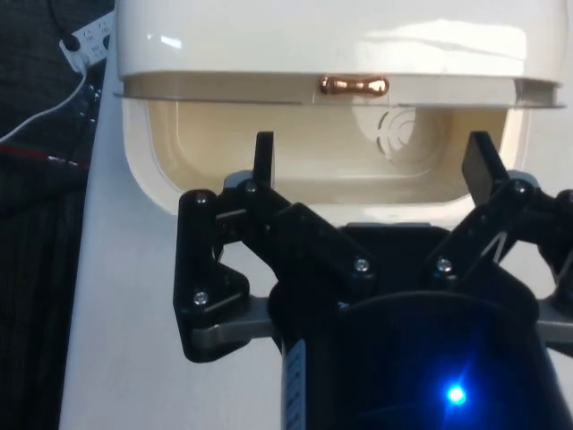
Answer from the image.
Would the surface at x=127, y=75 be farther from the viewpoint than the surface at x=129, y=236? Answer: No
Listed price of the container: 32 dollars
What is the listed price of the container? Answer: 32 dollars
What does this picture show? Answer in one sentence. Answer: A black robotic gripper with a glowing blue light reaches toward a partly open, cream-colored container on a white surface.
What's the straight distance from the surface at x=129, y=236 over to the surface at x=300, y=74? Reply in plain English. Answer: ~14.3 in
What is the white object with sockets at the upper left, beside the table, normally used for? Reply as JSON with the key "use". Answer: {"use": "supplying electricity to several plugged-in devices"}
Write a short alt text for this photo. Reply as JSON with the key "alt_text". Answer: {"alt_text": "A black robotic gripper in front of a partly open cream container with a copper handle"}
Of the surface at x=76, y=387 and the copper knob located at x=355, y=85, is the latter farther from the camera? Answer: No
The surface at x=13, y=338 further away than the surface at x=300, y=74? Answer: Yes
